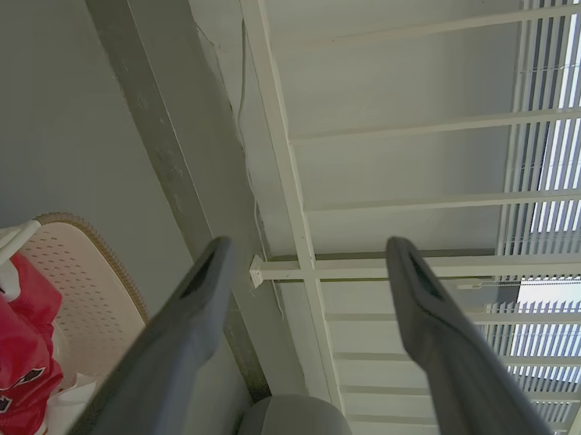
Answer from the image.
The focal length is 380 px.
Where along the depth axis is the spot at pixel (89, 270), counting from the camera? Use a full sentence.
In camera coordinates, the spot at pixel (89, 270) has a depth of 49.1 cm.
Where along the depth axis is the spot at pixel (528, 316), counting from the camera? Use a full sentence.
In camera coordinates, the spot at pixel (528, 316) has a depth of 109.6 cm.
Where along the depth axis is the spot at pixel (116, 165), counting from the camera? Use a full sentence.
In camera coordinates, the spot at pixel (116, 165) has a depth of 70.7 cm.
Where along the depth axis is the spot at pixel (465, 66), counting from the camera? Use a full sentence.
In camera coordinates, the spot at pixel (465, 66) has a depth of 96.6 cm.
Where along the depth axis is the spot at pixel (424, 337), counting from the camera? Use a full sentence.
In camera coordinates, the spot at pixel (424, 337) has a depth of 7.6 cm.
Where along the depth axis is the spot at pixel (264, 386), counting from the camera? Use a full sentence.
In camera coordinates, the spot at pixel (264, 386) has a depth of 121.8 cm.
